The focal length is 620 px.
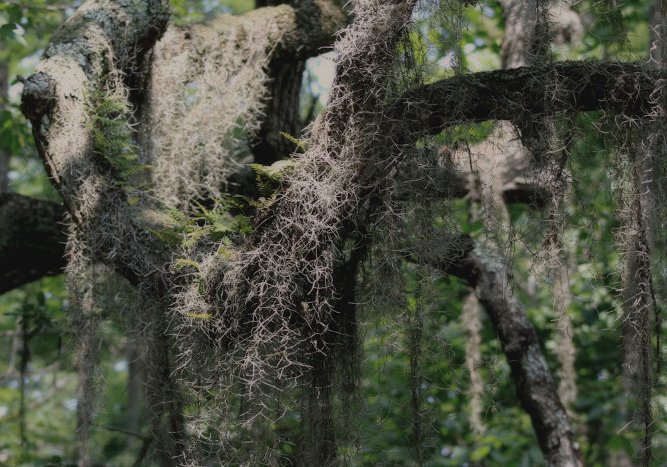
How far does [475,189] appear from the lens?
3.62 m

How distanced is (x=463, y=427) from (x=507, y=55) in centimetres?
403

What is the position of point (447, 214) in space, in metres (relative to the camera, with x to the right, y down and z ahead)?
(0.44, -0.07, 2.39)

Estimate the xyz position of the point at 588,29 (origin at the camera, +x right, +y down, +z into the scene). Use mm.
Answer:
(1171, -935, 2863)

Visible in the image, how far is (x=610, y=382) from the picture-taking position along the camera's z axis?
5590mm

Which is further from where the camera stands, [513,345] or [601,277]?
[513,345]

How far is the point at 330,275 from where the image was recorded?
2.29 m

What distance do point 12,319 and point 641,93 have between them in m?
7.87

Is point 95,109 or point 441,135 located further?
point 95,109

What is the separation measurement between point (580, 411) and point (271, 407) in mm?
4579

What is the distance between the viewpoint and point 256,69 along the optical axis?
12.4 ft

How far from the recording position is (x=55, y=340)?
16.0 ft

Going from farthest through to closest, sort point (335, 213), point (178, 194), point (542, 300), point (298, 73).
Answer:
1. point (542, 300)
2. point (298, 73)
3. point (178, 194)
4. point (335, 213)

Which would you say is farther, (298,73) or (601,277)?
(298,73)

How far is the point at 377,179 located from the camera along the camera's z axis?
90.2 inches

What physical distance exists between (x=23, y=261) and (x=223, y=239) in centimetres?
230

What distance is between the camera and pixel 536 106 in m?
2.35

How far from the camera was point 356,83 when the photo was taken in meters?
2.26

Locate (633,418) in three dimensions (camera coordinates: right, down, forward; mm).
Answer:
(1095, 674, 2273)

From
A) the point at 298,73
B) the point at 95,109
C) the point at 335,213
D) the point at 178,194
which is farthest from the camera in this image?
the point at 298,73

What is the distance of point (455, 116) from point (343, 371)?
1.05 meters

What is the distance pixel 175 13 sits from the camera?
13.2 feet

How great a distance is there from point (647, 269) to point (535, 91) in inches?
30.5
